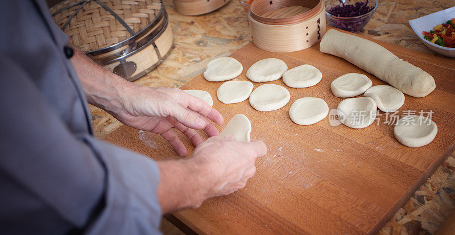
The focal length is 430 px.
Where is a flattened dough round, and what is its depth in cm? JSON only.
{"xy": [415, 131], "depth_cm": 71.4}
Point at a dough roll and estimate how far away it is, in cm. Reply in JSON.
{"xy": [379, 62], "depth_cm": 81.5}
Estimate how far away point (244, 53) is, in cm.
97.2
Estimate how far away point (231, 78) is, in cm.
90.2
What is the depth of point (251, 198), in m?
0.674
